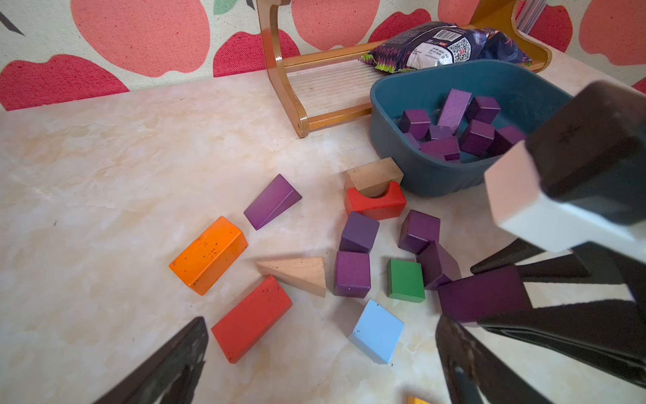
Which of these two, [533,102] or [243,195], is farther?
[533,102]

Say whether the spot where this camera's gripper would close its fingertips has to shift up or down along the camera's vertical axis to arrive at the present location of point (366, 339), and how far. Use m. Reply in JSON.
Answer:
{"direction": "down", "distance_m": 0.047}

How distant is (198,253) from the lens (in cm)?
19.9

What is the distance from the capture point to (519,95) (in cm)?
31.1

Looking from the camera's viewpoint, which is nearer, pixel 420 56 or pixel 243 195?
pixel 243 195

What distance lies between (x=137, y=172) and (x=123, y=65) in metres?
0.239

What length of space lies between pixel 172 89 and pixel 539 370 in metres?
0.571

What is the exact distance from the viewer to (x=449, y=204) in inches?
10.56

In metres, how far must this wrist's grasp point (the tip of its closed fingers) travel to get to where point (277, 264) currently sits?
0.107

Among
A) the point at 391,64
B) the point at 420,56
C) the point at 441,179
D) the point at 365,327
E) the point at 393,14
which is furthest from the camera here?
the point at 393,14

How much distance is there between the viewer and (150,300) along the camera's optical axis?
0.670ft

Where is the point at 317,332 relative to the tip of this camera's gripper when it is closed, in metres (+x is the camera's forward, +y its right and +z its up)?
(0.098, -0.001, -0.057)

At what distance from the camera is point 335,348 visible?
0.613ft

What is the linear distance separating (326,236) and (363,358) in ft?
0.349

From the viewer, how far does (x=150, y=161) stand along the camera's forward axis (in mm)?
299

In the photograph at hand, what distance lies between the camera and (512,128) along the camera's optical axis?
0.292 meters

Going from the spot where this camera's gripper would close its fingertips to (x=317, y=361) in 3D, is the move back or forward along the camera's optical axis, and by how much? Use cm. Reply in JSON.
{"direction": "forward", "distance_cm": 8.6}

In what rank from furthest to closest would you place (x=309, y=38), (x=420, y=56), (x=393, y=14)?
(x=393, y=14) → (x=309, y=38) → (x=420, y=56)

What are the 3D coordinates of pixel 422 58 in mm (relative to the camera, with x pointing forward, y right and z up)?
(345, 158, 197)

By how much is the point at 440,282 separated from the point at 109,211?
351 millimetres

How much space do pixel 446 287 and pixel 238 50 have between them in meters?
0.495

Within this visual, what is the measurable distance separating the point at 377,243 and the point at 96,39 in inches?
20.33

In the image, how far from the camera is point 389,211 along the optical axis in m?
0.244

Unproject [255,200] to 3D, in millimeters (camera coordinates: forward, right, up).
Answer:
(257, -72, -3)

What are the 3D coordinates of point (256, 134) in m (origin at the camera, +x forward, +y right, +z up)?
(0.333, -0.091, 0.085)

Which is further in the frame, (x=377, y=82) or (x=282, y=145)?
(x=282, y=145)

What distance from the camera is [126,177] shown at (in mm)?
282
